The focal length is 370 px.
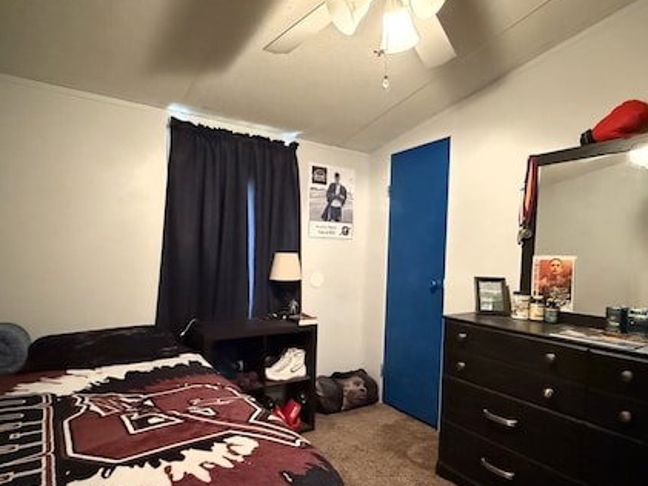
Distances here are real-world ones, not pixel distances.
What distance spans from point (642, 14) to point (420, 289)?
1.97 meters

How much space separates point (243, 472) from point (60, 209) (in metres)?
2.15

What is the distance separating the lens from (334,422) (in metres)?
2.73

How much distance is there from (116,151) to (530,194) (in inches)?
103

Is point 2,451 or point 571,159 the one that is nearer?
point 2,451

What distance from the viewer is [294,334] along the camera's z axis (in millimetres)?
2840

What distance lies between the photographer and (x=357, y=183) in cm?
344

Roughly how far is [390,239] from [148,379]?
2.14 metres

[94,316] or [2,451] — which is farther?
[94,316]

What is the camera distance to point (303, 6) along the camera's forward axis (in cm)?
178

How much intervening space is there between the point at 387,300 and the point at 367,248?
1.80 ft

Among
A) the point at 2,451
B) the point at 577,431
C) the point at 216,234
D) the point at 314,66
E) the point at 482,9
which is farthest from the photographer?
the point at 216,234

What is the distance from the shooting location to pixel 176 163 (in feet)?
8.69

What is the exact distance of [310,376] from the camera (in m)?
2.67

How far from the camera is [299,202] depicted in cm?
307

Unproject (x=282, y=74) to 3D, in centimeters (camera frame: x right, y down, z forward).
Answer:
(-23, -98, 230)

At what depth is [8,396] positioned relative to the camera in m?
1.48

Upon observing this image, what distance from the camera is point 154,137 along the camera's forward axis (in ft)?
8.72

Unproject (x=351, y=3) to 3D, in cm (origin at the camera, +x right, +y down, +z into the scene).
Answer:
(10, -81, 133)

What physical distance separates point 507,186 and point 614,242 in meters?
0.70

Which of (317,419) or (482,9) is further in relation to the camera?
(317,419)

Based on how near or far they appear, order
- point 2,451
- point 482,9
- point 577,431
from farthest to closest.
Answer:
point 482,9 > point 577,431 > point 2,451

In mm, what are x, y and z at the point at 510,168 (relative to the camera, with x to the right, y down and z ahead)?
(1184, -458, 2315)
